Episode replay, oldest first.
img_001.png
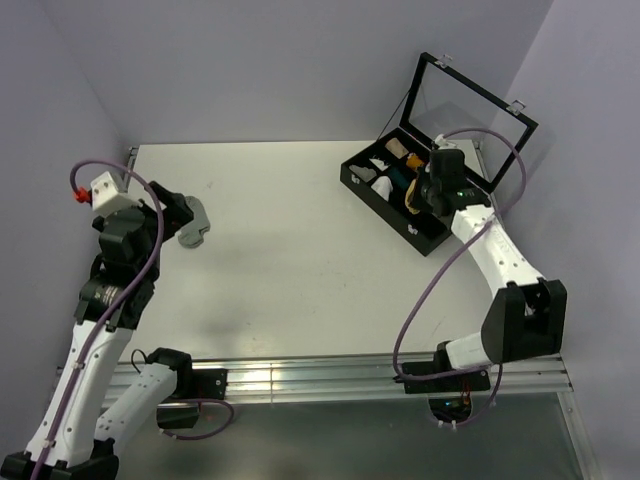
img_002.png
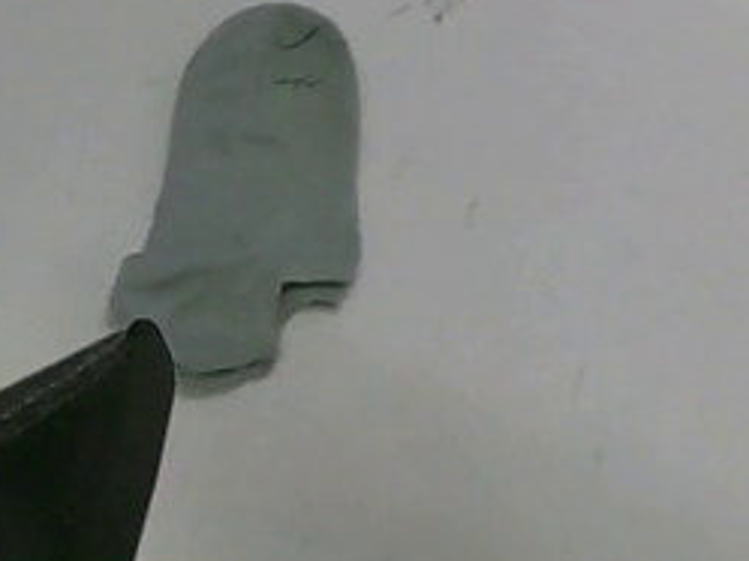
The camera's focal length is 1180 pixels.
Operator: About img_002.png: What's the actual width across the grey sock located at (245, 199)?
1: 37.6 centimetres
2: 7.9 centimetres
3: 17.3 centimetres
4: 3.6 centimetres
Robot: 2: 7.9 centimetres
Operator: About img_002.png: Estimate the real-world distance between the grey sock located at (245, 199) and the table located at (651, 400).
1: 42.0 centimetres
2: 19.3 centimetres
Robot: 2: 19.3 centimetres
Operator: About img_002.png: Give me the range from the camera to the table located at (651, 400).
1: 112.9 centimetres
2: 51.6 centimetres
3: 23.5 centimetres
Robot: 2: 51.6 centimetres
